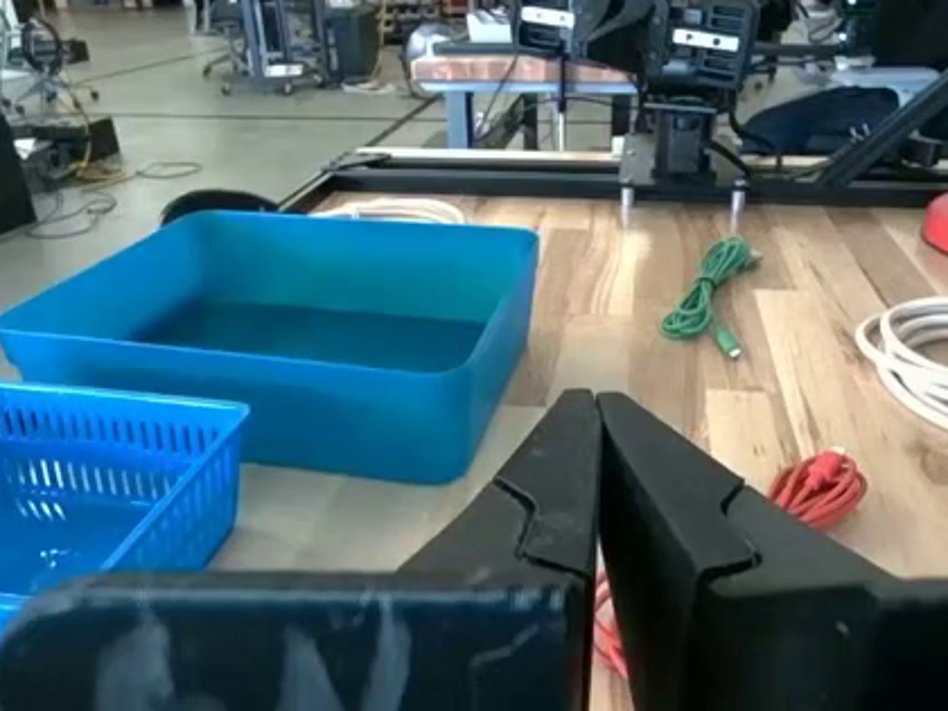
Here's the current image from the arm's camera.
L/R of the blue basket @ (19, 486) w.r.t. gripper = left
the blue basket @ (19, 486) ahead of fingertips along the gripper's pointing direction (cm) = 18.8
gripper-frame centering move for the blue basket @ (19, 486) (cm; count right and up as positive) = (-24.7, -13.3)
